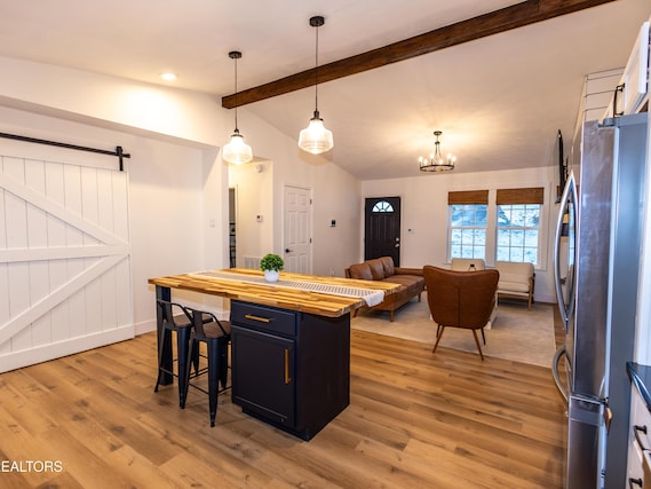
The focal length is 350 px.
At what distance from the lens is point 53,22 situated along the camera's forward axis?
95.1 inches

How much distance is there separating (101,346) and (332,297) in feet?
10.1

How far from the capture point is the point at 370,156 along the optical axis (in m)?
6.48

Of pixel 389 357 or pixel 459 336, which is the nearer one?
pixel 389 357

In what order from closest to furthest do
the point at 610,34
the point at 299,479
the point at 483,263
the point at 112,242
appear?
the point at 299,479
the point at 610,34
the point at 112,242
the point at 483,263

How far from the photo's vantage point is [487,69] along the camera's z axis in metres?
3.61

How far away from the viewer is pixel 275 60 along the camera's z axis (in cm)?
339

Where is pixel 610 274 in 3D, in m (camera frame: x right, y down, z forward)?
(1.16, 0.12, 1.43)

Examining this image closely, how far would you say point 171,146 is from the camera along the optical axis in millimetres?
4473

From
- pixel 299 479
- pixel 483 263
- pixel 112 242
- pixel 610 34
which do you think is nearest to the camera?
pixel 299 479

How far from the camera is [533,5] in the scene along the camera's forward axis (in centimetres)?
260

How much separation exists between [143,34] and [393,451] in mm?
3447

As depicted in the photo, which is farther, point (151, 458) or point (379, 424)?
point (379, 424)

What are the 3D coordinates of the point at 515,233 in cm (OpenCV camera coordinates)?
(360, -22, 662)

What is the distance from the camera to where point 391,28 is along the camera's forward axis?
290cm

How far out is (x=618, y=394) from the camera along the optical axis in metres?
1.43

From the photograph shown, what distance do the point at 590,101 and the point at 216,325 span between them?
420 cm

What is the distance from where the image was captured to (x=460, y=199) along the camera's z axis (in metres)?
7.01

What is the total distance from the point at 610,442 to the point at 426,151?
5.16 m

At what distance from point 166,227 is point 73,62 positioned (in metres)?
1.99

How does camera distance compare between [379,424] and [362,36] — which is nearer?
[379,424]

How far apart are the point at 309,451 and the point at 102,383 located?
1.99 metres

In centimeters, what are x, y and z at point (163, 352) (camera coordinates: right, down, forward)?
(-133, 88, 284)
